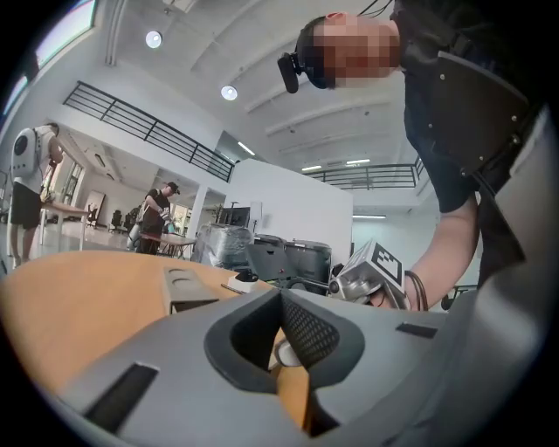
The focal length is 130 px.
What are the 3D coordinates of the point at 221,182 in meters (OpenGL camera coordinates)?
(-2.469, 1.619, -5.184)

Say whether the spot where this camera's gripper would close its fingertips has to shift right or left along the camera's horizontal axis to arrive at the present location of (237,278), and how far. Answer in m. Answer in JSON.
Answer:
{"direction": "left", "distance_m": 0.231}

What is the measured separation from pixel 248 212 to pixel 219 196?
3223 mm

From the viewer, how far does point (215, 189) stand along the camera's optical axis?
5.00 meters

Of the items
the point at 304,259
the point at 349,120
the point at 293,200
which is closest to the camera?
the point at 304,259

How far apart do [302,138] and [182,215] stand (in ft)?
32.14

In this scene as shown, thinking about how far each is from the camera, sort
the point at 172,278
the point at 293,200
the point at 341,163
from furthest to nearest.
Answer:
the point at 341,163 > the point at 293,200 > the point at 172,278

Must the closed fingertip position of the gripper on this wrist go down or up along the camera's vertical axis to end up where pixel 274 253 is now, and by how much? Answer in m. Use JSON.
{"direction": "down", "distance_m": 0.314}

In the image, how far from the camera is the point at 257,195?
4283 millimetres

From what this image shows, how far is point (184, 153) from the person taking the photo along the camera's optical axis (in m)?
3.85

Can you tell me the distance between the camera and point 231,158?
782.1cm

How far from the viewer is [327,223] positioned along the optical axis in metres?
2.84

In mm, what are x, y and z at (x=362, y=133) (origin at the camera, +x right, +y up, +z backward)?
(4058, 4351, -5150)

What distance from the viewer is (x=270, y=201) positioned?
12.830 ft

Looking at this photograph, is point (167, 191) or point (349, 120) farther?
point (349, 120)

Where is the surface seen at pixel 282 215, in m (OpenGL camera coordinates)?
(0.075, 0.159, -3.550)

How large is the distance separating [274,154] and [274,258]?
25.740 feet

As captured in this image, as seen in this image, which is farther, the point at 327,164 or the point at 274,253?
the point at 327,164

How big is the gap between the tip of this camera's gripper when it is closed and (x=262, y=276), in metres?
1.06

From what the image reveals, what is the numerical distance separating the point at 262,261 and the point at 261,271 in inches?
5.09

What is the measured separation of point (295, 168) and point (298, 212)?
22.646 feet

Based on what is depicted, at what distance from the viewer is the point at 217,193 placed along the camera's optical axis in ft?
17.34

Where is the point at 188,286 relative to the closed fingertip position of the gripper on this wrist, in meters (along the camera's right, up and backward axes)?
(-0.310, -0.164, -0.246)

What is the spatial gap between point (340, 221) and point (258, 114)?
263.25 inches

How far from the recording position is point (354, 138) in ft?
18.47

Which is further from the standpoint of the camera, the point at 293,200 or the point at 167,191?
the point at 293,200

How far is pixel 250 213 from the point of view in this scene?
347.0 cm
